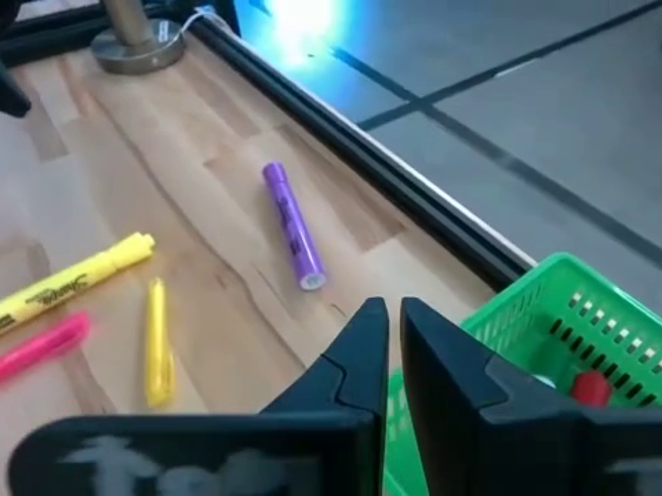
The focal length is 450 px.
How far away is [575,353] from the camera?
0.800 feet

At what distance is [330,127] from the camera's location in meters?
0.393

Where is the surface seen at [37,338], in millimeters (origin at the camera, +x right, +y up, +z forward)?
(-170, -52, 269)

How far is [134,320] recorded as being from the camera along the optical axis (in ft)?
0.937

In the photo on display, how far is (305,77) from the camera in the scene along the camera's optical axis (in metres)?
2.187

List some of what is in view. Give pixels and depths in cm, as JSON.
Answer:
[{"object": "green bin", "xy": [608, 343], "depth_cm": 22.5}, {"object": "purple marker", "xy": [291, 244], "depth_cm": 30.1}]

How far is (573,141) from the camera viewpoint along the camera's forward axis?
5.795 feet

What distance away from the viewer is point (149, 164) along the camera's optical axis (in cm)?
39.0

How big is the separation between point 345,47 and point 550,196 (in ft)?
4.606

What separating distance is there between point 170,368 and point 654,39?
3052mm

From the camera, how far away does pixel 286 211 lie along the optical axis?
321mm

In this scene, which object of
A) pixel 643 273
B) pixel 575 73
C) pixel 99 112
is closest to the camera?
pixel 99 112

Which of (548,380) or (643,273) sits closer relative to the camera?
(548,380)

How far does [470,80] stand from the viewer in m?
2.111

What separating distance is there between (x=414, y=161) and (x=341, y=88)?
0.631 metres

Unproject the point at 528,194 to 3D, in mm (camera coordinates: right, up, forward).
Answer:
(711, 191, 1570)

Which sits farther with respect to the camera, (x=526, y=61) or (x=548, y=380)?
(x=526, y=61)

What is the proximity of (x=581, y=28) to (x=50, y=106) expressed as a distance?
286.1 cm
